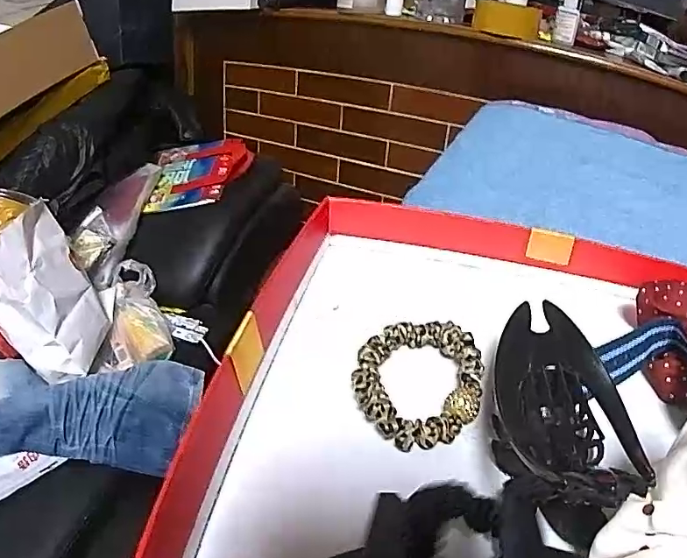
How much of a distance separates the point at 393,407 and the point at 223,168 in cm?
81.3

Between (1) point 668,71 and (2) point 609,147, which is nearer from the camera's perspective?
(2) point 609,147

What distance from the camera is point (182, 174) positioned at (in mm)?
942

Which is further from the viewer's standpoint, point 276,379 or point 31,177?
point 31,177

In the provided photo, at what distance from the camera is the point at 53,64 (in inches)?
28.85

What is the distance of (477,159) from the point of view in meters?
0.473

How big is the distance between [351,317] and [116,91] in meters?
0.837

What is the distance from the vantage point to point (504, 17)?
73.8 cm

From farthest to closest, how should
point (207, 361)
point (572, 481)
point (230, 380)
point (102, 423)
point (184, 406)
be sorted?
point (207, 361) > point (184, 406) > point (102, 423) > point (230, 380) > point (572, 481)

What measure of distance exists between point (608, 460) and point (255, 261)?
0.831 metres

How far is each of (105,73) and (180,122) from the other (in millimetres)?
233

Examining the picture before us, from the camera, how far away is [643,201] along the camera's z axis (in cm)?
43.2

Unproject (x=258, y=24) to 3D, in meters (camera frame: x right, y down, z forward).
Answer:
(-0.183, -0.490, 0.953)

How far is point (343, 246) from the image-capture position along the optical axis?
29.7cm

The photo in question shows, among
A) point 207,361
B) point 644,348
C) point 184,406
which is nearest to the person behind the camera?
point 644,348

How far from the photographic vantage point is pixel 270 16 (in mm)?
930

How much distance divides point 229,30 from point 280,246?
461mm

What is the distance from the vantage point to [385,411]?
188mm

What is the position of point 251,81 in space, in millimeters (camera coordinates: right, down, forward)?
(-197, -397, 1027)

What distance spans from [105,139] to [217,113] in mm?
337

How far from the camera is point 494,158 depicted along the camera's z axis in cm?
48.1

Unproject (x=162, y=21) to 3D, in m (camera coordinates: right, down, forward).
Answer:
(-0.418, -0.571, 1.047)

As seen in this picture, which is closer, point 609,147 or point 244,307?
point 609,147
